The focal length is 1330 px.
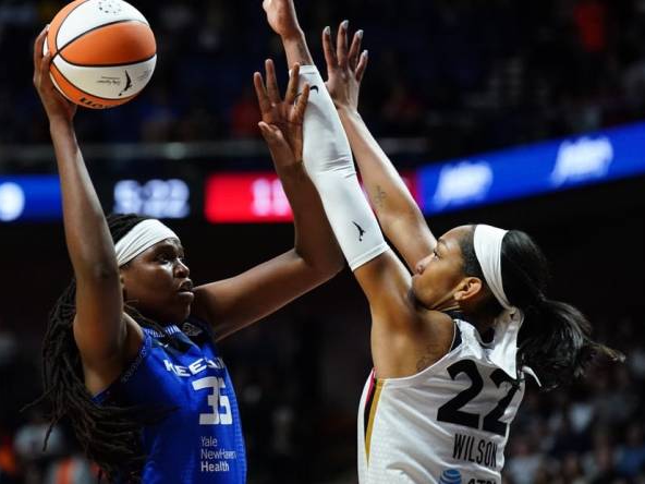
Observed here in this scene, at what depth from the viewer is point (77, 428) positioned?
3654 mm

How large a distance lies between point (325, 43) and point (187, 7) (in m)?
14.5

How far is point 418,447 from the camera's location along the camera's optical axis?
3590 mm

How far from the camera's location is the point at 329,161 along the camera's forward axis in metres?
3.84

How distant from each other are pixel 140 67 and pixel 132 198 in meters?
10.3

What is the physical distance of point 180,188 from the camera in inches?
565

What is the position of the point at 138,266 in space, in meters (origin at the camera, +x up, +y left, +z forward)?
(-0.07, 0.53, 3.86)

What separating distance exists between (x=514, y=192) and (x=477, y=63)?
11.5 feet

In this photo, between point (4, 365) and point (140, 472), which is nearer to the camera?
point (140, 472)

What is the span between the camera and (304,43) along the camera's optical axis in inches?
166

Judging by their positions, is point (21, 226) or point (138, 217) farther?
point (21, 226)

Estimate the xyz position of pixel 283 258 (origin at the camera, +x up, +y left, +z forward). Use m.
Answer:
(-0.05, 0.13, 4.32)

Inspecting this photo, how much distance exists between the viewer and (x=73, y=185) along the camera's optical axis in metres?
3.43

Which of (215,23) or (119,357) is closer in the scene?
(119,357)

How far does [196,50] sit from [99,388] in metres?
13.9

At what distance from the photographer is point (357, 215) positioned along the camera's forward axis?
3.70 meters

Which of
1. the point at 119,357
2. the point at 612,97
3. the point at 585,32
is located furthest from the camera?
the point at 585,32

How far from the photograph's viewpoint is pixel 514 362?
369 cm

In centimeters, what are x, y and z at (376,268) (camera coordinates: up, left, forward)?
(-7, -15, 363)

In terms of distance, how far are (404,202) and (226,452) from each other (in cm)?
97

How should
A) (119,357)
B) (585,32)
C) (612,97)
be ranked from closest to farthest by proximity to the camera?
(119,357) → (612,97) → (585,32)

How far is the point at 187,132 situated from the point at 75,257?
11927 mm

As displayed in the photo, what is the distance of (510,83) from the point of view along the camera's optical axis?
1609cm
